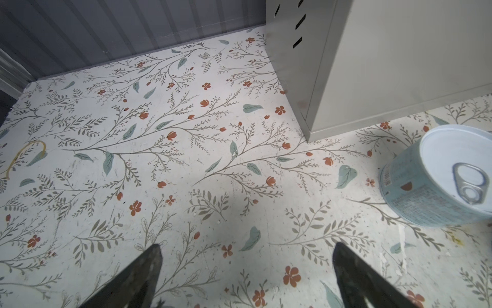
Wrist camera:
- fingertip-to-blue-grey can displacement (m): right by 0.149, up by 0.010 and forward by 0.050
